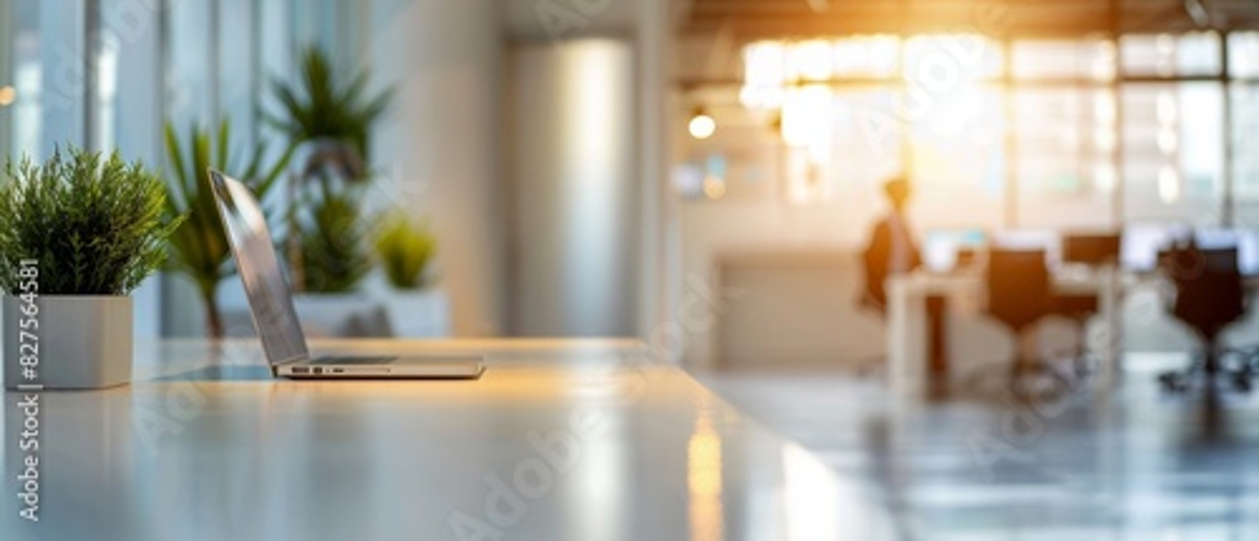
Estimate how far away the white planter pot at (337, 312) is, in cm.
560.0
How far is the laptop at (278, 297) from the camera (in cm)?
181.7
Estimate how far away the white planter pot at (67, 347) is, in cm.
153.2
